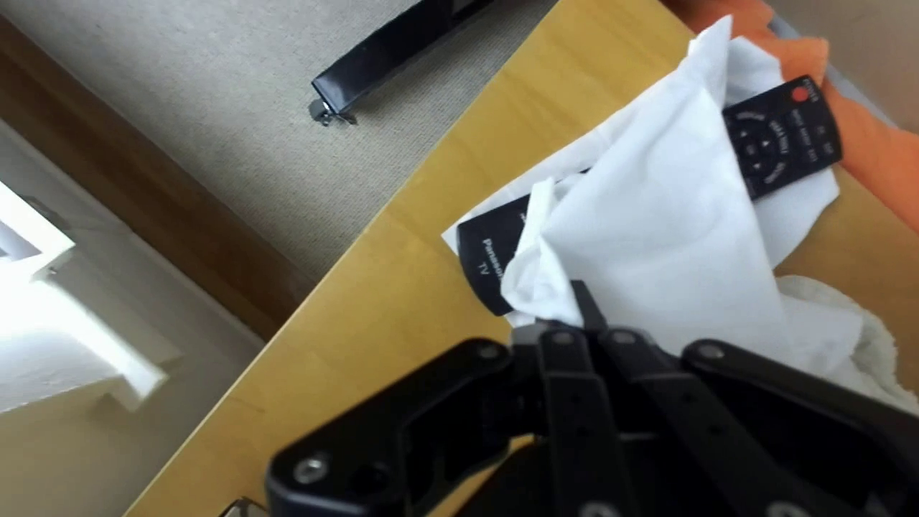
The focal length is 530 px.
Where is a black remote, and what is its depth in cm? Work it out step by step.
Position in the image: (783, 131)
Edges: (764, 92), (801, 178)
Apparent span = √((801 - 764)² + (178 - 92)²) = 94 px
Physical span ≈ 4.9 cm
Distance from the camera = focal length × physical span / apparent span = 530 × 4.9 / 94 = 27.6 cm
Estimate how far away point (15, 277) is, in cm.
46.9
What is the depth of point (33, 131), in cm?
99.0
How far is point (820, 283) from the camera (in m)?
0.28
